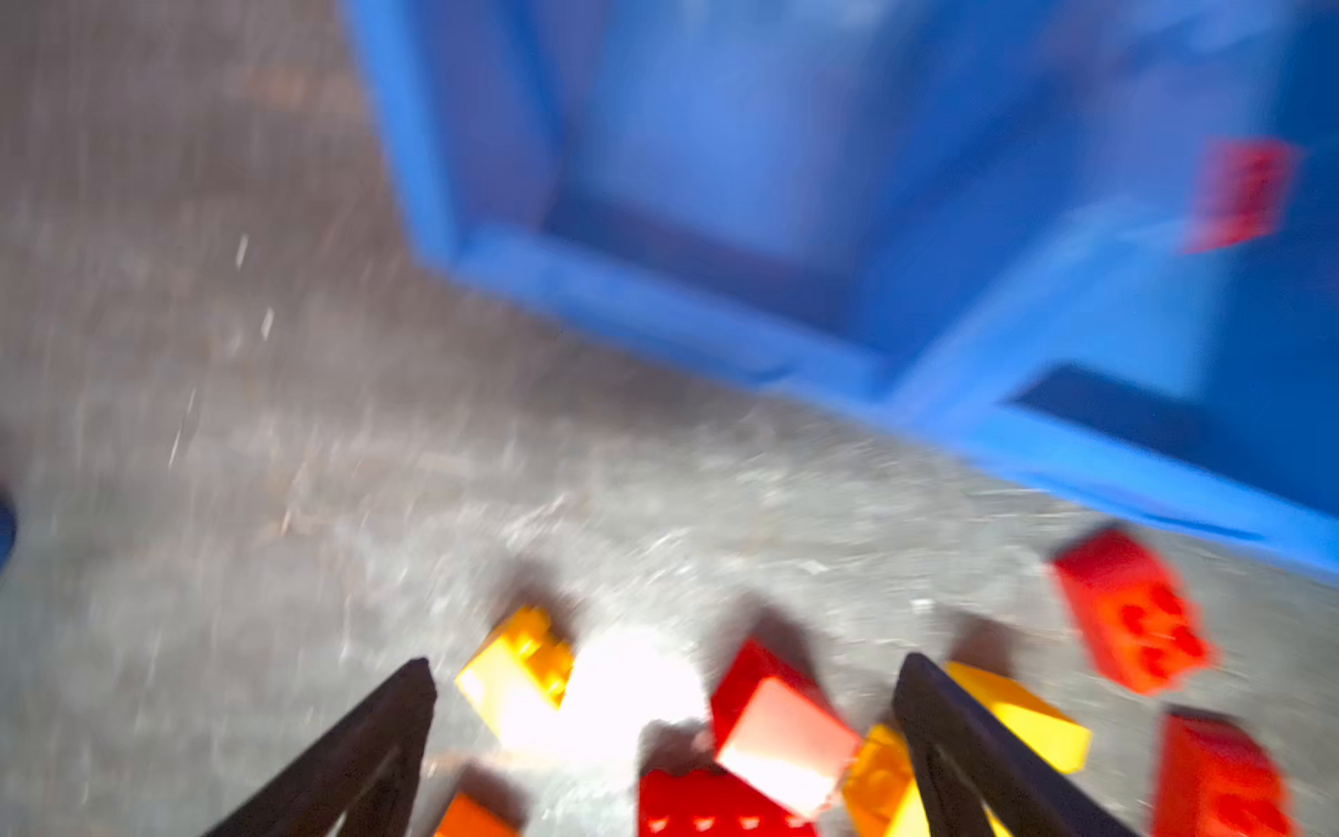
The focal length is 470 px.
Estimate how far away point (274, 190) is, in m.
0.189
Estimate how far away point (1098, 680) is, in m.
0.196
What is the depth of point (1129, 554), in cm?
18.6
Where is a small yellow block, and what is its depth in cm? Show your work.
Pixel: (513, 678)
Edges: (489, 636), (555, 715)
Apparent size = √((555 - 489)² + (715 - 636)²) = 103 px
Real size ≈ 3.4 cm
Depth = focal length × real size / apparent size = 470 × 3.4 / 103 = 15.5 cm
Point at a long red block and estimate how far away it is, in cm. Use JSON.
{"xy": [1137, 620], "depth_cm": 17.8}
